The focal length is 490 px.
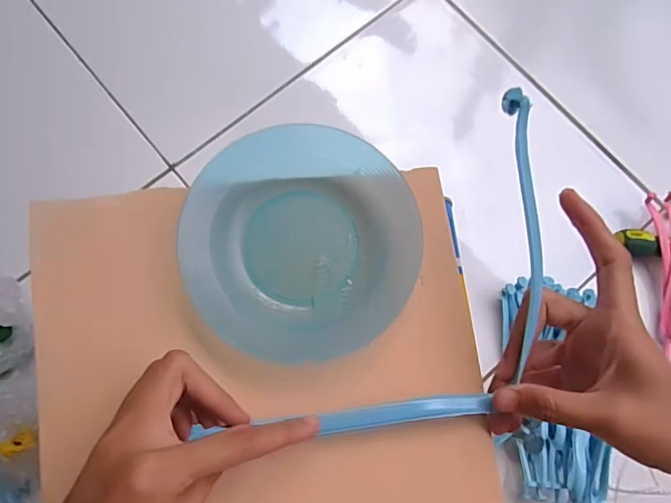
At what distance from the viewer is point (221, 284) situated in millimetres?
271

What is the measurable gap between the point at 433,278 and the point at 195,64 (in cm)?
68.3

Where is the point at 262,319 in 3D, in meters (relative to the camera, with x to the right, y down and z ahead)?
(-0.041, 0.038, 0.276)

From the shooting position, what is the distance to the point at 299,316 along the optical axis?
0.920ft

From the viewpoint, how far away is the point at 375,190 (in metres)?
0.282

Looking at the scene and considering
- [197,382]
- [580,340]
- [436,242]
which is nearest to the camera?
[197,382]

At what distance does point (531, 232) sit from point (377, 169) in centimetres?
8.9

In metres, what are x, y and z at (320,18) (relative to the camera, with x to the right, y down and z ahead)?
(-0.025, -0.395, 0.837)

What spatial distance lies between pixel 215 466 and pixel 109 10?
731mm

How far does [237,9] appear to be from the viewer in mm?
809

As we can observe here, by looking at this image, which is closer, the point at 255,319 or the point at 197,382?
the point at 197,382

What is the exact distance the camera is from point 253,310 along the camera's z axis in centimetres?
27.6

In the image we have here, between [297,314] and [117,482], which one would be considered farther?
[297,314]

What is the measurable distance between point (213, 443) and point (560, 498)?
1.308 ft

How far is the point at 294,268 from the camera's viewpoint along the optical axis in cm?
28.3

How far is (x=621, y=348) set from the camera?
0.765ft

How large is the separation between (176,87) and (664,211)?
2.343ft

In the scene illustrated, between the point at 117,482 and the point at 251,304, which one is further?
the point at 251,304

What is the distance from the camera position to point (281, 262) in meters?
0.282

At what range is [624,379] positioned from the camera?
9.11 inches

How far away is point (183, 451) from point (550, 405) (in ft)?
0.562

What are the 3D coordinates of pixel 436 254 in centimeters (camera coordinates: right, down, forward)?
(5.9, 0.2, 29.0)

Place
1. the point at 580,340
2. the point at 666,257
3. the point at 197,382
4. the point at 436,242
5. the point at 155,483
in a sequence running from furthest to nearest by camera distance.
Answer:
the point at 666,257 > the point at 436,242 > the point at 580,340 > the point at 197,382 > the point at 155,483
